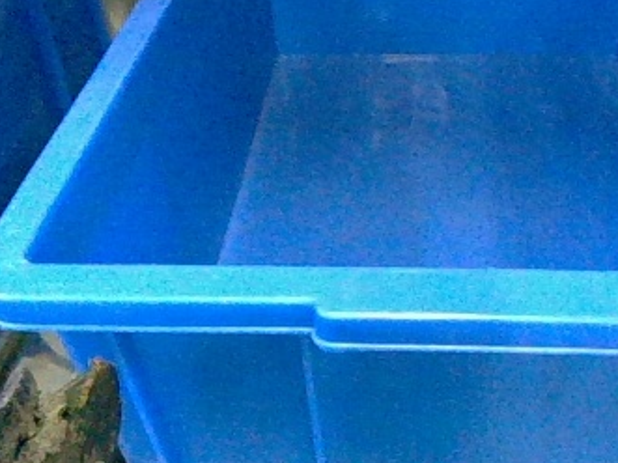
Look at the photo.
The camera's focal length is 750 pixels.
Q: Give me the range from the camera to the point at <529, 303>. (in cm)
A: About 21.5 cm
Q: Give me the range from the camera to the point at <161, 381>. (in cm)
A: About 28.5 cm
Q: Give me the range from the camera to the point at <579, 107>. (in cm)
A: About 60.1 cm
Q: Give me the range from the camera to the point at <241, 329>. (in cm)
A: About 23.2 cm
